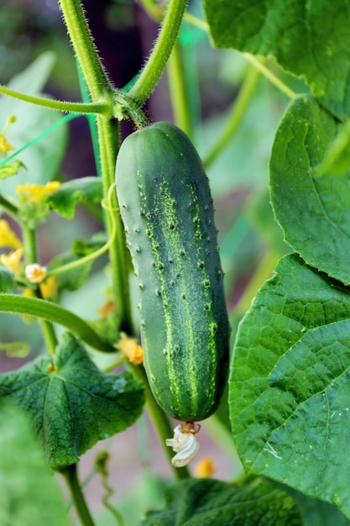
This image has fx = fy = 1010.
Before the grasp: does the cucumber at (174, 268) fit within a 4.5 cm grip aperture?
a) No b) Yes
b)
Distance of the cucumber at (174, 268) from the lens?
a) 25.9 cm b) 41.8 cm c) 16.1 cm
b)
Checking: how far is the yellow flower at (36, 191) from my camera right now?
a) 31.4 cm b) 47.4 cm
b)
How long is the cucumber at (174, 268)?
a) 7.0 cm b) 12.4 cm c) 4.0 cm d) 2.3 cm
b)
